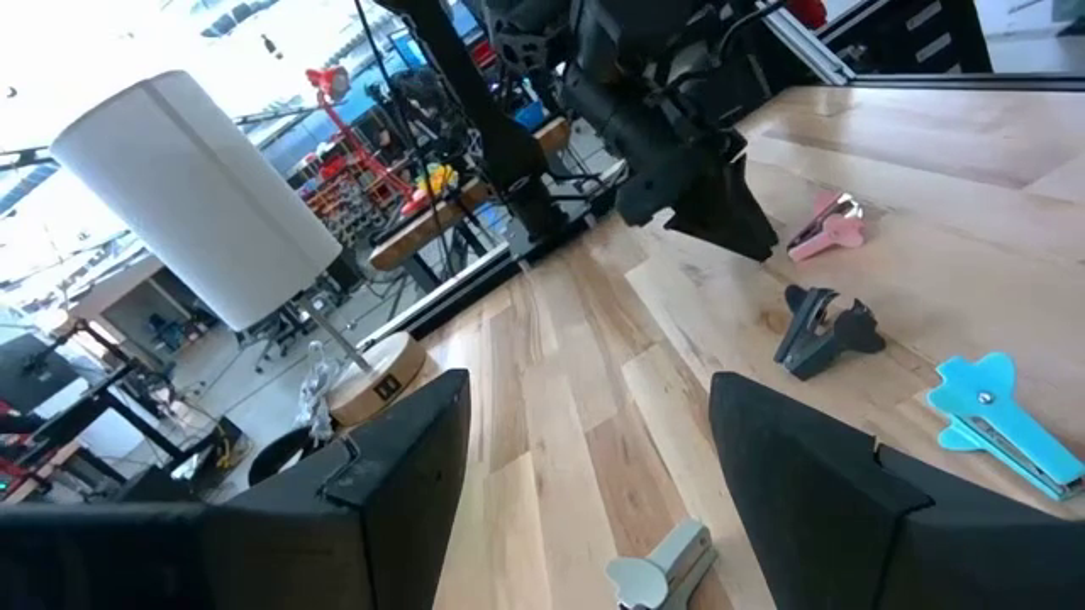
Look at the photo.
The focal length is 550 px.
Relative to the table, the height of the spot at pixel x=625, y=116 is fifteen centimetres.
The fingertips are seventeen centimetres off the table.
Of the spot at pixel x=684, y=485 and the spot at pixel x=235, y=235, the spot at pixel x=235, y=235 is higher.
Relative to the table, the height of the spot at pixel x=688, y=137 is twelve centimetres.
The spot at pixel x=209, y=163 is thirty-two centimetres above the table.
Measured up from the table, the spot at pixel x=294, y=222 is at twenty-two centimetres.
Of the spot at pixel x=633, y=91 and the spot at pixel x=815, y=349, the spot at pixel x=815, y=349 is lower.
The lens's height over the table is twenty-three centimetres.
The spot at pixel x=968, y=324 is zero centimetres above the table.
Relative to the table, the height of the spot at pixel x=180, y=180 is thirty-two centimetres.
